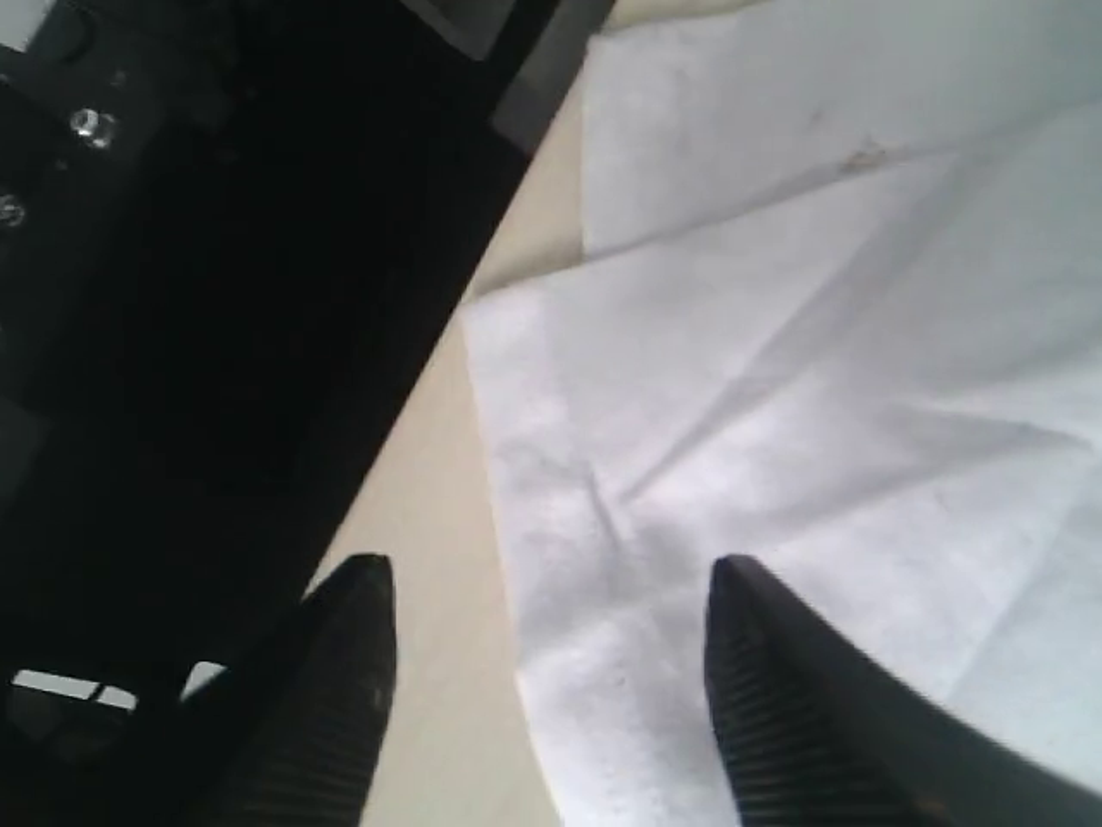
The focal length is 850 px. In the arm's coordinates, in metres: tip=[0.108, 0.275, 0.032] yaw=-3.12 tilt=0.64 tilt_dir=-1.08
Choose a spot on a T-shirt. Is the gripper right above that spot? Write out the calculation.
T-shirt: pixel (810, 381)
Where the gripper would land: (617, 594)
Gap right in the image ≈ 0.037 m
Gap up in the image ≈ 0.041 m
Image right, in the arm's axes = (cos(yaw), sin(yaw)) = (cos(-3.12), sin(-3.12)) = (-1.000, -0.022)
Image up, in the arm's axes = (-sin(yaw), cos(yaw)) = (0.022, -1.000)
Move = gap right * image right + gap up * image up = 0.037 * (-1.000, -0.022) + 0.041 * (0.022, -1.000) = (-0.036, -0.042) m
New position = tip + move = (0.108, 0.275) + (-0.036, -0.042) = (0.072, 0.233) m
Distance to move = sqrt((-0.036)^2 + (-0.042)^2) = 0.055 m
Lined up (within 0.02 m)? 0.055 >= 0.02, so no
